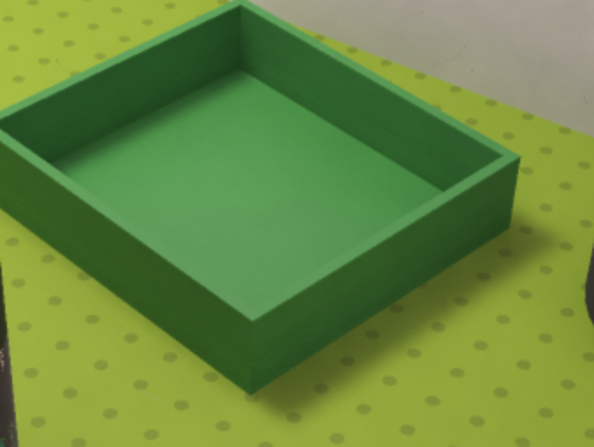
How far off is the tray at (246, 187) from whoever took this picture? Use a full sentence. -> Judging by eye, the tray at (246, 187) is 76.9 cm from the camera.
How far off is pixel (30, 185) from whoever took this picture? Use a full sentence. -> The scene depth at pixel (30, 185) is 72.4 cm.
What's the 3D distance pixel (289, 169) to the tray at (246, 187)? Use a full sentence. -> The actual distance between pixel (289, 169) and the tray at (246, 187) is close to 2.4 cm.
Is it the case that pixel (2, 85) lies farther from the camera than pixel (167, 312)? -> yes
